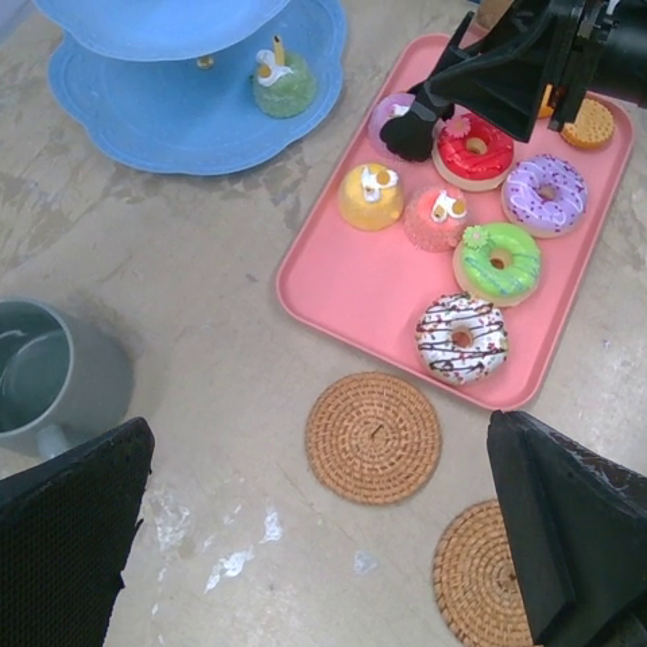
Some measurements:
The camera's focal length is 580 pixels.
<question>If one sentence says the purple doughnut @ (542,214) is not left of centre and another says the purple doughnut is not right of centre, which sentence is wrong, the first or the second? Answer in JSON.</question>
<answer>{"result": "the second"}</answer>
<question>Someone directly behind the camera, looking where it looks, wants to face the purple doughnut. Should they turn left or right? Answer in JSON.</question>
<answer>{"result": "right"}</answer>
